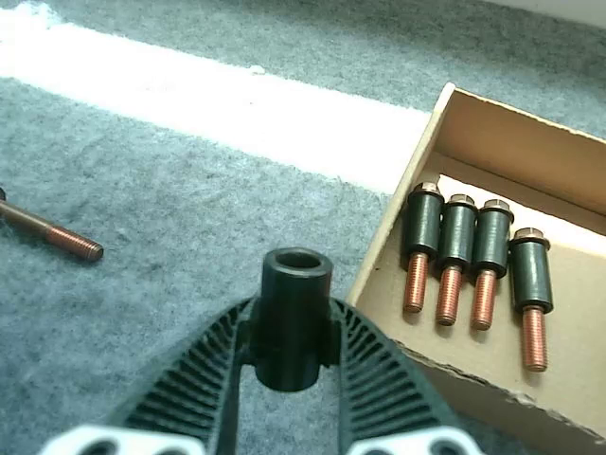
1. For my lab report, what is the width of the sleeve? A rough figure will do. Tell me briefly.
roughly 0.02 m
2. Distance, the sleeve at pixel (295,279) to the box at pixel (502,133)? A rough figure will do. Tell me briefly.
~0.19 m
3. Length of the sleeve? A rough figure will do. Tell me briefly.
I make the sleeve about 0.04 m.
